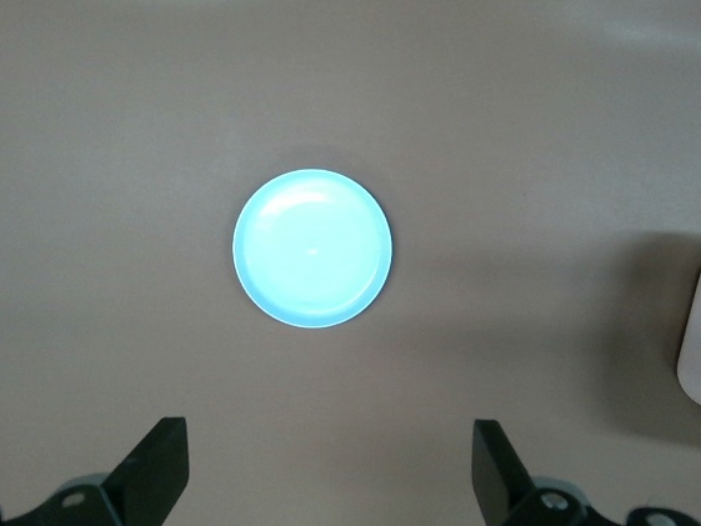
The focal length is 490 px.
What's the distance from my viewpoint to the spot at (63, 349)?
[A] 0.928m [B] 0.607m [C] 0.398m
[B] 0.607m
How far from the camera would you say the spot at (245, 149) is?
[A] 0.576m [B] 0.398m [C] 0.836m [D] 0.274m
[A] 0.576m
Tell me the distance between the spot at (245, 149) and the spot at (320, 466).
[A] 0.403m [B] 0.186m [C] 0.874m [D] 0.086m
[A] 0.403m
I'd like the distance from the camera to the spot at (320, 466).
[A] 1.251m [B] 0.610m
[B] 0.610m
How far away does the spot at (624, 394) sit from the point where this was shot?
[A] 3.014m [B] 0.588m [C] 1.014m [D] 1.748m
[B] 0.588m
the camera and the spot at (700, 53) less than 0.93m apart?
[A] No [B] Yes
[B] Yes
